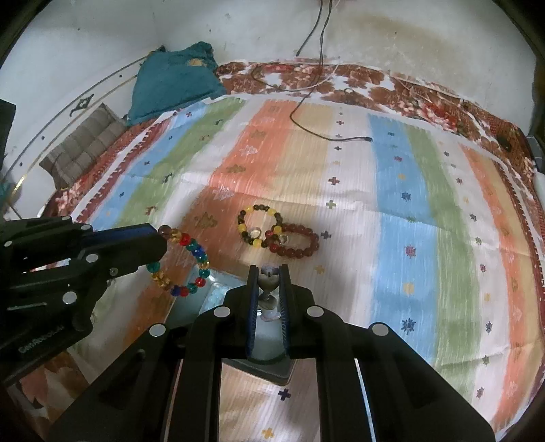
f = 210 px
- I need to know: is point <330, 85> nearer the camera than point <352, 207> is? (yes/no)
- No
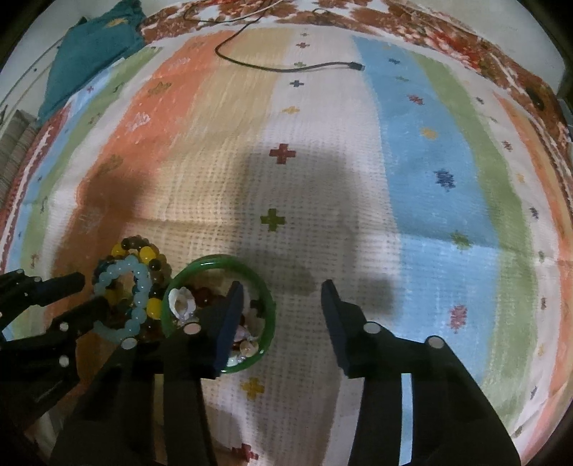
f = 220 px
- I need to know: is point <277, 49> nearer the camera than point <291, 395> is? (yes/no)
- No
